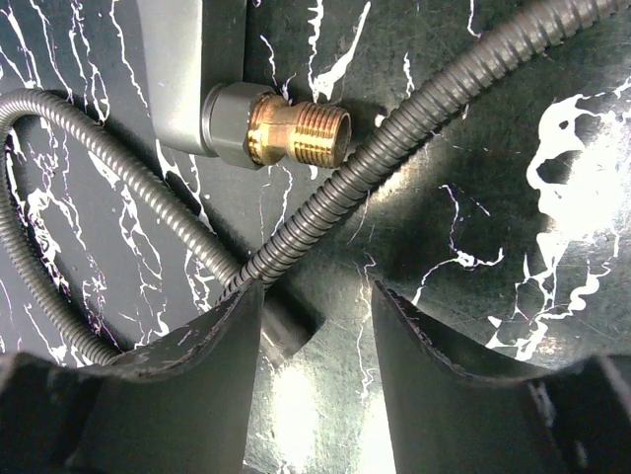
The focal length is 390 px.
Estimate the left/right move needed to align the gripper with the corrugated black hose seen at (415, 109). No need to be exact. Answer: Right by 32 mm
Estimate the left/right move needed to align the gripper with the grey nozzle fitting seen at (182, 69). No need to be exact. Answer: Left by 45 mm
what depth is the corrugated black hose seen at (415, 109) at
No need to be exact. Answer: About 120 mm
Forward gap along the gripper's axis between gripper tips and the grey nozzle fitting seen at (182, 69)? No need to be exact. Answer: About 49 mm
